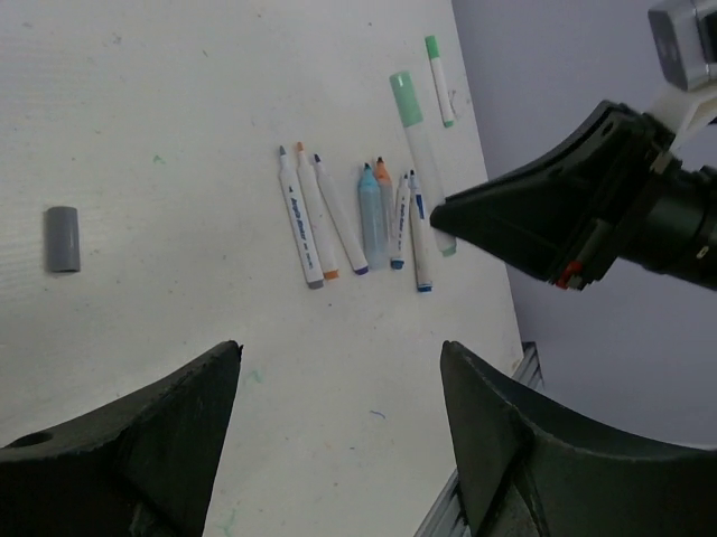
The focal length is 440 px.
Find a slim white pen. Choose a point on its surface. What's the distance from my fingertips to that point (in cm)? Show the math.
Where the fingertips would meet: at (341, 344), depth ≈ 14.8 cm
Slim white pen: at (287, 176), depth ≈ 32.9 cm
Forward = object depth - fingertip depth = 32.9 - 14.8 = 18.1 cm
Right of the fingertips ≈ -5.1 cm
Down from the fingertips ≈ -9.7 cm
Distance = √(forward² + right² + down²) = √(18.1² + (-5.1)² + (-9.7)²) = 21.2 cm
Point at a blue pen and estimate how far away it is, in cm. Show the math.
Position in the image: (370, 190)
Opposite edges: (367, 163), (378, 269)
Apparent size = √((378 - 367)² + (269 - 163)²) = 107 px
Real size ≈ 10.2 cm
Depth = focal length · real size / apparent size = 440 · 10.2 / 107 = 41.9 cm
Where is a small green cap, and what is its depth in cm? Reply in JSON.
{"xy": [401, 84], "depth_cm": 25.3}
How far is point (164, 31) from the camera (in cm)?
26.4
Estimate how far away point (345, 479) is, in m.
0.351
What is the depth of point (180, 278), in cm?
25.5
